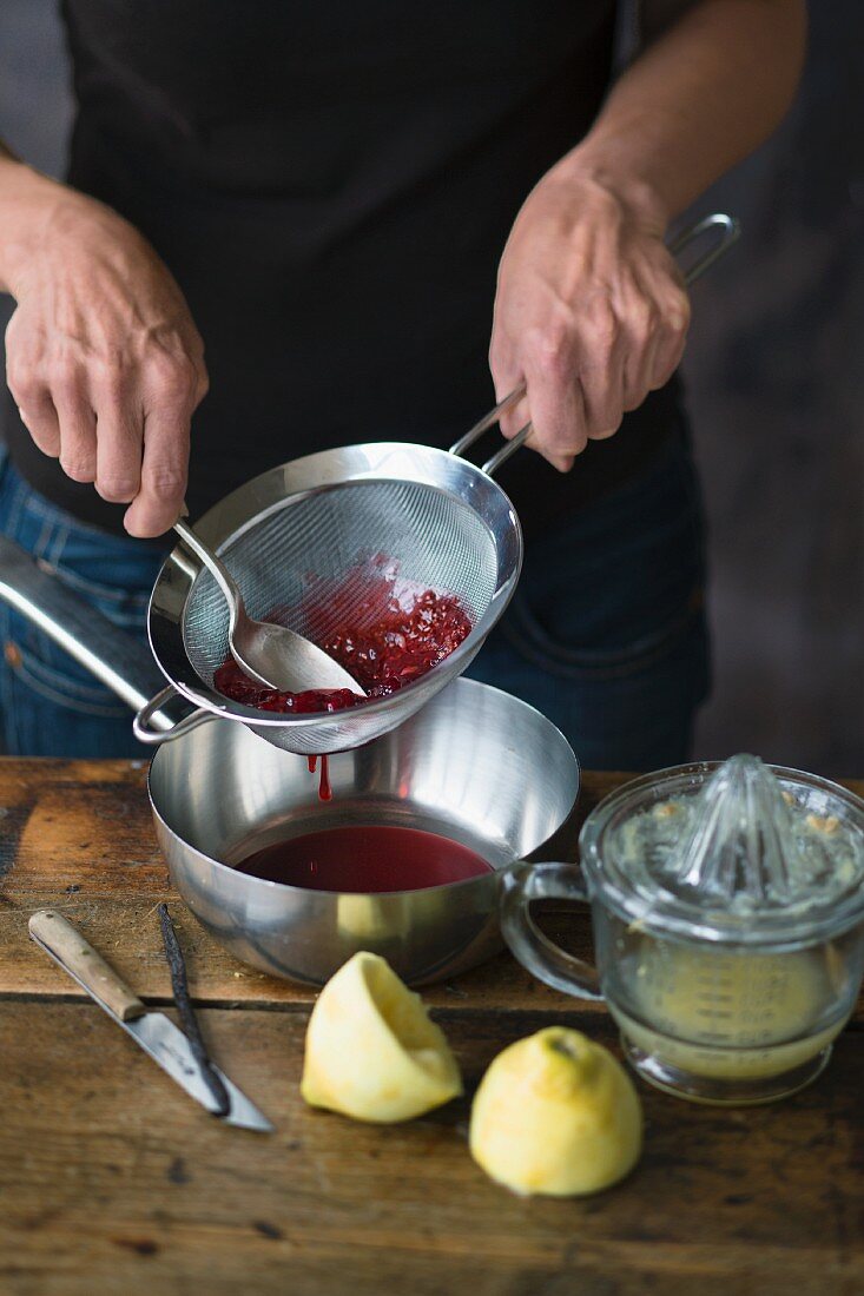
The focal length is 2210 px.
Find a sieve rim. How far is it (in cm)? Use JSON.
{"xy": [312, 483], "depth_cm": 104.6}
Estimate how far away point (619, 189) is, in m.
1.07
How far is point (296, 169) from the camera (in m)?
1.12
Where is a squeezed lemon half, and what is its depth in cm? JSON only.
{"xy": [555, 1116], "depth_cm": 81.6}
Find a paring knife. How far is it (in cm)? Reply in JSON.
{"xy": [138, 1018], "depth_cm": 91.0}
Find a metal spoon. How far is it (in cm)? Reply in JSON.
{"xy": [268, 637], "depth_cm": 102.8}
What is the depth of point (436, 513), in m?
1.04
